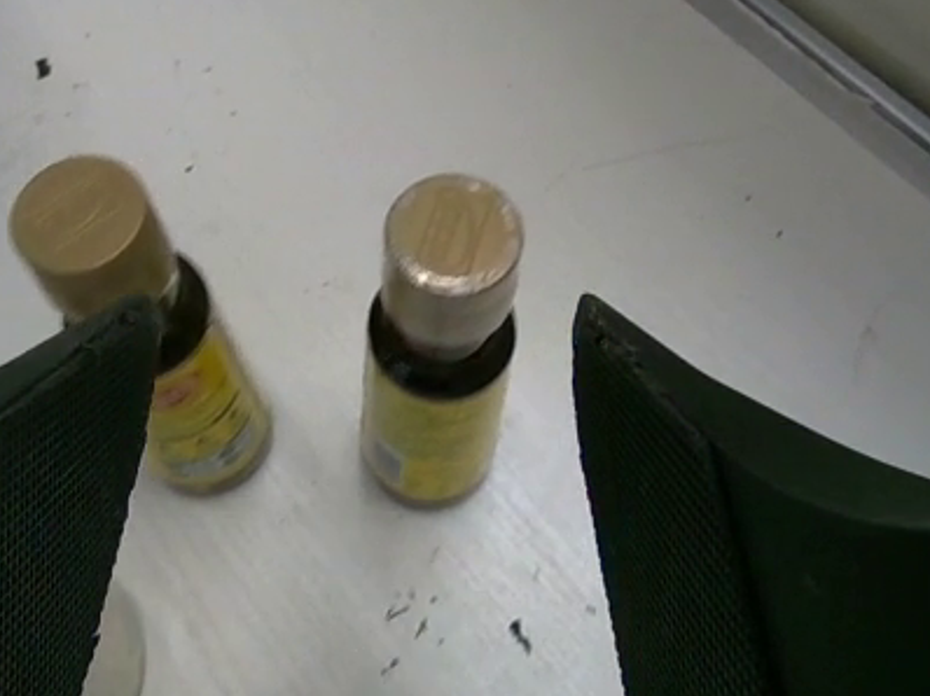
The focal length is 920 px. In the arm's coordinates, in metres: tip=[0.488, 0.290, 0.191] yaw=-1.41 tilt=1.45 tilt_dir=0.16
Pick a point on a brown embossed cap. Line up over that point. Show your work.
Brown embossed cap: at (85, 225)
Going straight down, the gripper lands at: (375, 548)
Offset right in the image ~ -0.056 m
Offset up in the image ~ 0.030 m
Image right, in the arm's axes = (cos(yaw), sin(yaw)) = (cos(-1.41), sin(-1.41)) = (0.160, -0.987)
Image up, in the arm's axes = (-sin(yaw), cos(yaw)) = (0.987, 0.160)
Move = offset right * image right + offset up * image up = -0.056 * (0.160, -0.987) + 0.030 * (0.987, 0.160) = (0.021, 0.060) m
Target = tip + move = (0.488, 0.290) + (0.021, 0.060) = (0.509, 0.350) m
Distance to move = sqrt(0.021**2 + 0.060**2) = 0.064 m
Lined up before the move (within 0.02 m)? 0.064 >= 0.02, so no
